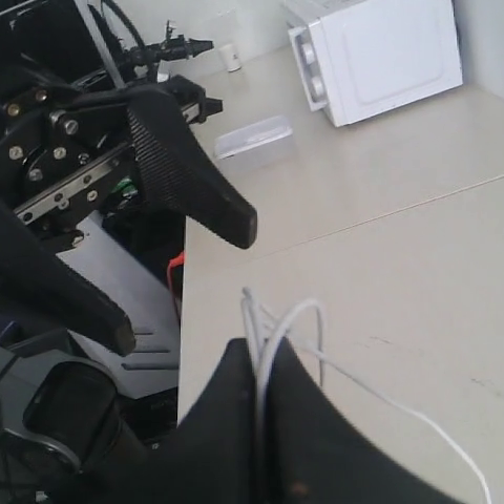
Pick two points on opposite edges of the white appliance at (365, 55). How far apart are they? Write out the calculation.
Physical size ≈ 34.7 cm
Endpoints: (299, 65), (456, 42)
Apparent size = √((456 − 299)² + (65 − 42)²) = 159 px
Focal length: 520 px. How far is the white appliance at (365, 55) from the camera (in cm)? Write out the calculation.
Depth = focal length × physical size / apparent size = 520 × 34.7 / 159 = 113.5 cm
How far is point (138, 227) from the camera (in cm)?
138.5
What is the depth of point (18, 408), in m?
0.459
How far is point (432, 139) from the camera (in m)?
1.052
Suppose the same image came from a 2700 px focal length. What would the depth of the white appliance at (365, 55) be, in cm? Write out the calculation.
Depth = focal length × physical size / apparent size = 2700 × 34.7 / 159 = 589.2 cm
